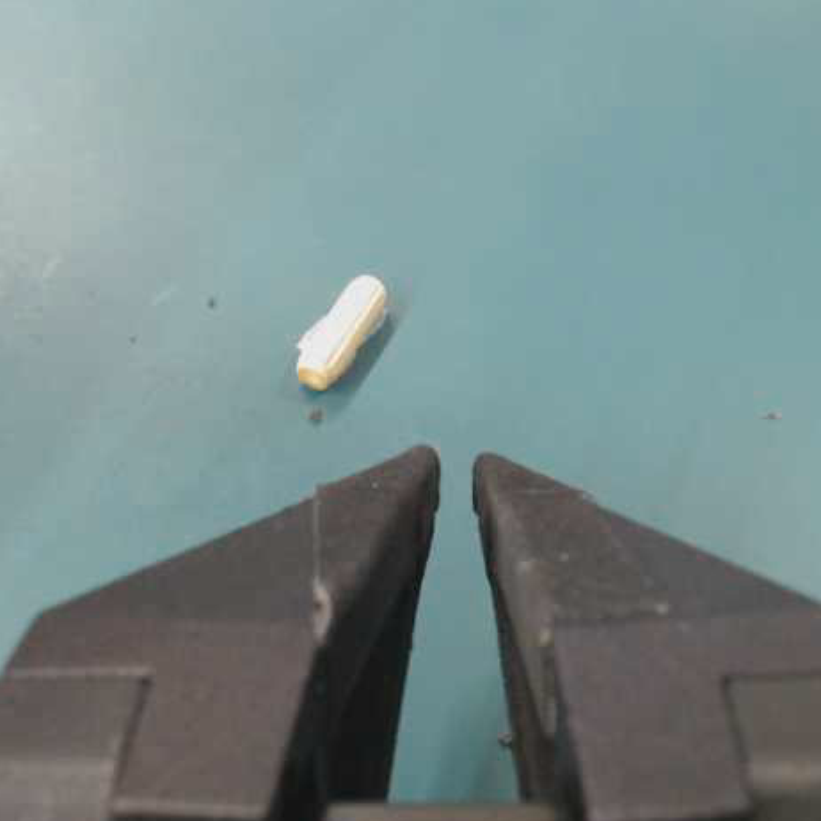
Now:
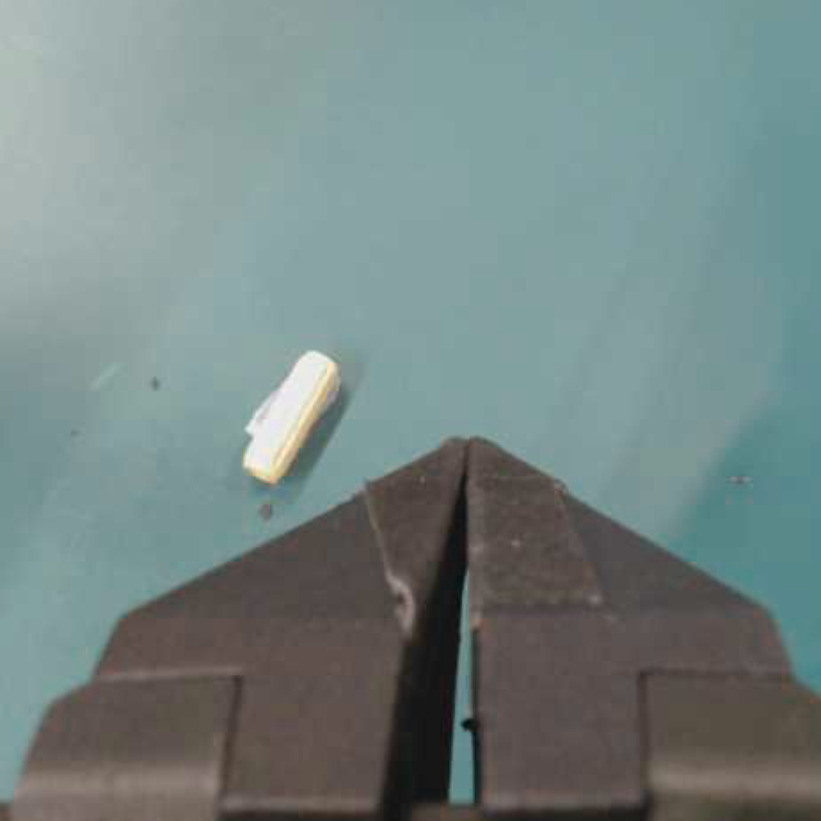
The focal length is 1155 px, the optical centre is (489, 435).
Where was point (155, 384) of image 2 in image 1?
[212, 304]
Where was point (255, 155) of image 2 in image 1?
[306, 131]
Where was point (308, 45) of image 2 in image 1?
[354, 51]
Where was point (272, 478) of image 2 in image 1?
[323, 387]
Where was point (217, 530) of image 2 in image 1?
[268, 431]
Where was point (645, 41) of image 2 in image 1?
[655, 65]
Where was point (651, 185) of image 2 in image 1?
[668, 173]
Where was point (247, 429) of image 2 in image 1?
[299, 345]
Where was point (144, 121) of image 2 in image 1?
[207, 100]
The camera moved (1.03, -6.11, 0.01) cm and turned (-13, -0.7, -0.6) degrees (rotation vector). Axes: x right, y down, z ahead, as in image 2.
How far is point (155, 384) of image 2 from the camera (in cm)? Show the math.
In image 1: (212, 304)
Lens distortion: small
Corrected for the turn = (212, 304) rotated by (13, 0.7, 0.6) degrees = (215, 24)
Disparity in y = 24 - 384 = -360 px
Pixels from centre = 24 - 435 = -411 px
Depth = (focal length × move down - pixels from centre × move ahead) / disparity = (1155 × (-6.11) - (-411) × 0.01) / (-360) = (-7057.05 - (-4.11)) / (-360) = -7052.94 / (-360) = 19.6 cm
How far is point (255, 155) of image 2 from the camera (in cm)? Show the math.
In image 1: (306, 131)
Lens distortion: small
Corrected for the turn = (306, 131) rotated by (13, 0.7, 0.6) degrees = (309, -174)
Disparity in y = -174 - 155 = -329 px
Pixels from centre = -174 - 435 = -609 px
Depth = (focal length × move down - pixels from centre × move ahead) / disparity = (1155 × (-6.11) - (-609) × 0.01) / (-329) = (-7057.05 - (-6.09)) / (-329) = -7050.96 / (-329) = 21.4 cm
